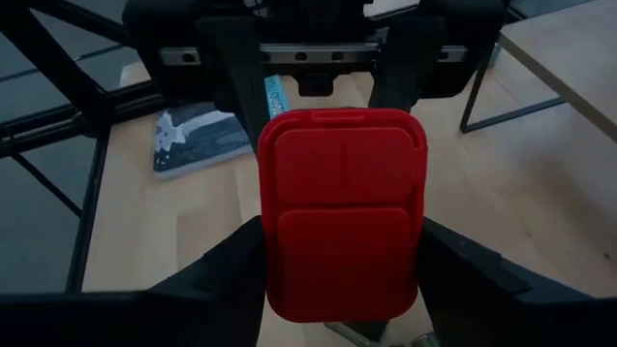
The distance from the surface at 393,133 to the surface at 601,188 is 16 inches.
Relative to the camera, the surface at 601,188 sits at a depth of 14 inches.
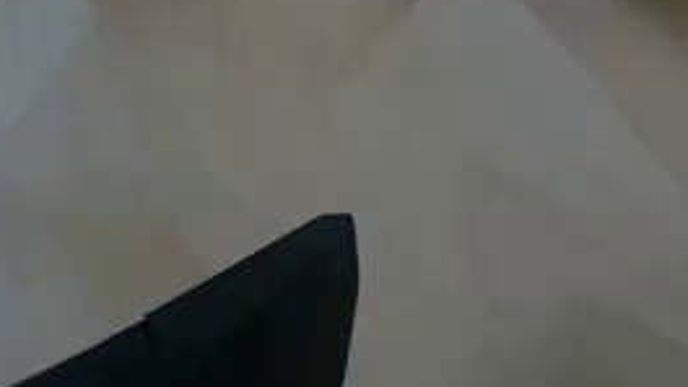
The distance from the surface at 45,50 to the surface at 445,159 is 5 inches.
Relative to the camera, the surface at 504,29 sits at a depth of 6 inches.
